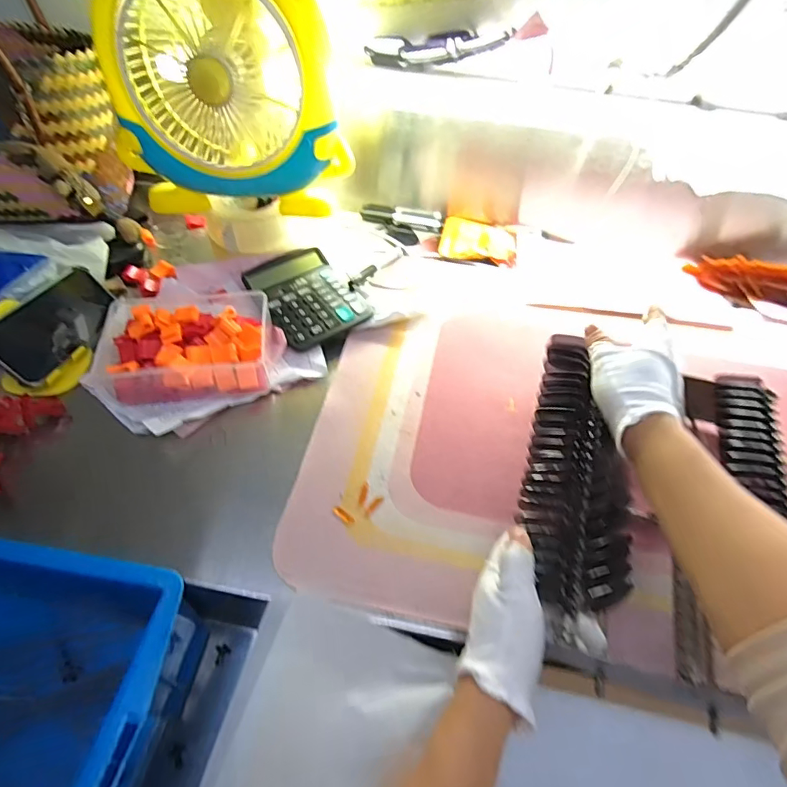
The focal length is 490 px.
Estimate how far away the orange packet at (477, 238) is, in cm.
74.0
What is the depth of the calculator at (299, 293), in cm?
63.2
